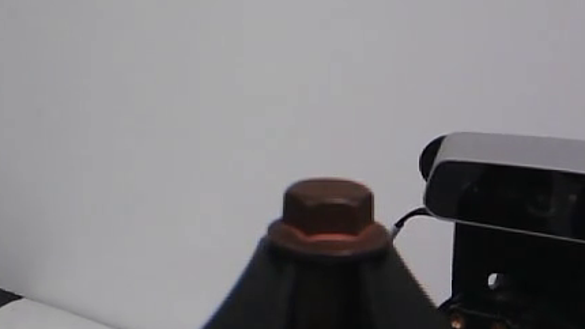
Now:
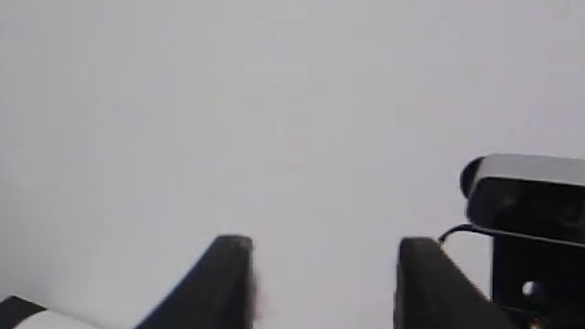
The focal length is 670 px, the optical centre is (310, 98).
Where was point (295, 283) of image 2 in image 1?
hidden
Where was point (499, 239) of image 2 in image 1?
moved
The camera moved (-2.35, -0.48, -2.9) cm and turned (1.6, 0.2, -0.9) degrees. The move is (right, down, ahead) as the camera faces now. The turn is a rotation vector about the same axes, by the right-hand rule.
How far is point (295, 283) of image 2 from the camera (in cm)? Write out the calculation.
In image 1: hidden, so can't triangulate
Depth ≈ 64.7 cm
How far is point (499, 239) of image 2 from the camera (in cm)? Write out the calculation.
In image 1: it moved, so can't triangulate
Depth ≈ 24.1 cm
